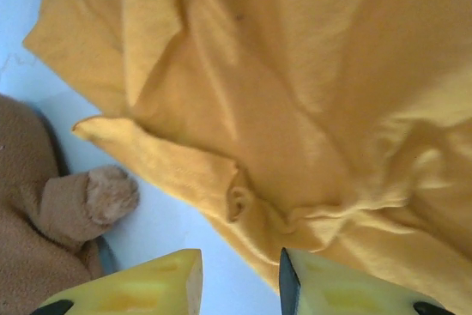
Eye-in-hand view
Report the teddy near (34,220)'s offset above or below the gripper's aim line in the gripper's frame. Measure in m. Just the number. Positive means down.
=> 0.068
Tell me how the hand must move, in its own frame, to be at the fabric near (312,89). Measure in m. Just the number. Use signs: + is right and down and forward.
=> (0.030, -0.028, 0.072)
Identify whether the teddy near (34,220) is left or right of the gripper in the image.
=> left
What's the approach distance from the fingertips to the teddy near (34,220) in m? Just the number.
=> 0.101
